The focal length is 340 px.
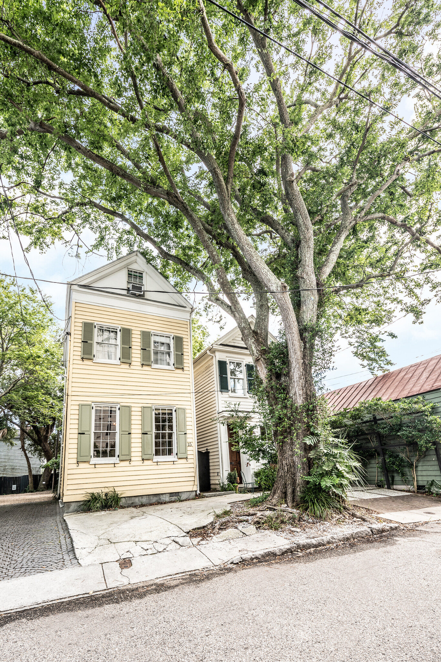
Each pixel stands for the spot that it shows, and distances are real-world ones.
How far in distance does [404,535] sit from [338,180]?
8.60 m

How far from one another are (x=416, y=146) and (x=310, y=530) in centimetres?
1036

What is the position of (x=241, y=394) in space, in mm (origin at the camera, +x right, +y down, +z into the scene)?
(861, 2645, 14242)

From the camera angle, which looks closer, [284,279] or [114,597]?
[114,597]

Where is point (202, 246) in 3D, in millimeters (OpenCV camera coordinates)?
(-524, -2500, 10078)

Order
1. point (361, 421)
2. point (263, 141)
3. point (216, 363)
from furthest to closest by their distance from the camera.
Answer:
point (216, 363) → point (361, 421) → point (263, 141)

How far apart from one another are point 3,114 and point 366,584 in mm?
10208

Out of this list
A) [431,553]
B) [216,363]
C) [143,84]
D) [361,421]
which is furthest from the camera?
[216,363]

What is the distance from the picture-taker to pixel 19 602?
12.3ft

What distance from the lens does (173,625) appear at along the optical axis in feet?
9.55

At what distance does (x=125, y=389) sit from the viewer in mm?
10859

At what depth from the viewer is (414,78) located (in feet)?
16.4

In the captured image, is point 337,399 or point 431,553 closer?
point 431,553

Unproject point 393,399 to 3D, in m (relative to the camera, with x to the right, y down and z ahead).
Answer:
(5.55, 2.18, 10.98)

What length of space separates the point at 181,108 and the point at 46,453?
20409 mm

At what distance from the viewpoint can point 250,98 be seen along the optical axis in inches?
351

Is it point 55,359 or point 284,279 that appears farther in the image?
point 55,359

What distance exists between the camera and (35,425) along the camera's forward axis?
19.8m

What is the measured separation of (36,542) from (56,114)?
838cm

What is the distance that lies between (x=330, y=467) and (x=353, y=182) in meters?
7.93

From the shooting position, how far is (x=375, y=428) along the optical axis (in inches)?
428

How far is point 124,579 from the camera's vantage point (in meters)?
4.30

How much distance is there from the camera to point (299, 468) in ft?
22.3
